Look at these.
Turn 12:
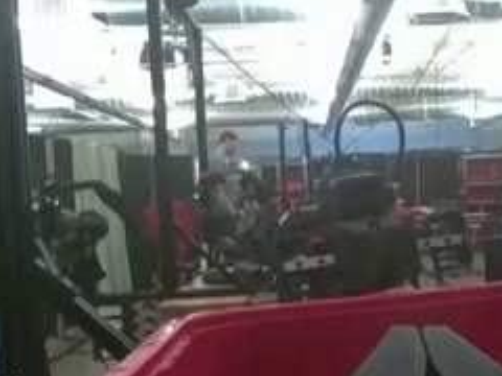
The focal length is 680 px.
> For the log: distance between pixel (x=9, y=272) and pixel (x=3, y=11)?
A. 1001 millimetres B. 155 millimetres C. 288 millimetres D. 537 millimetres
C. 288 millimetres
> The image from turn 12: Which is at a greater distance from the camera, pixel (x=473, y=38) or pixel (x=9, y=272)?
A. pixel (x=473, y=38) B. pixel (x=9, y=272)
A. pixel (x=473, y=38)
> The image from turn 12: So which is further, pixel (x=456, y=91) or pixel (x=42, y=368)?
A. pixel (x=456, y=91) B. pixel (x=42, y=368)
A. pixel (x=456, y=91)
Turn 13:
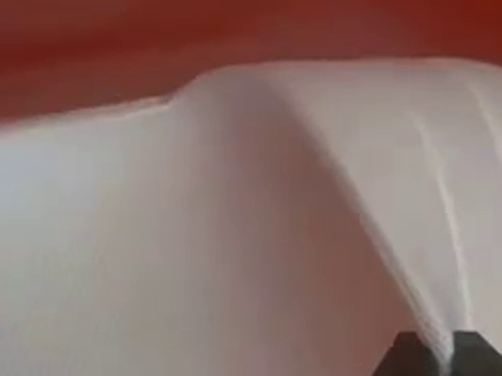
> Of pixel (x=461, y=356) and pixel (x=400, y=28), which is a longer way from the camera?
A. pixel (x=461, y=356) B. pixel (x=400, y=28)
B. pixel (x=400, y=28)
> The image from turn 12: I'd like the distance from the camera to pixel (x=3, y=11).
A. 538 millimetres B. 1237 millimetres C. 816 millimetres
C. 816 millimetres
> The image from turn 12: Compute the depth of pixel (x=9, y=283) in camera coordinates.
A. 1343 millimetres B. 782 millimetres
B. 782 millimetres
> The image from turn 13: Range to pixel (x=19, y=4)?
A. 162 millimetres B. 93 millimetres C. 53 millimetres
A. 162 millimetres
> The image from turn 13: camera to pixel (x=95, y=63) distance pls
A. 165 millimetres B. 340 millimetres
A. 165 millimetres
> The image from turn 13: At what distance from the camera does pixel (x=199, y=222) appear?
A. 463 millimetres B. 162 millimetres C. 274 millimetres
B. 162 millimetres
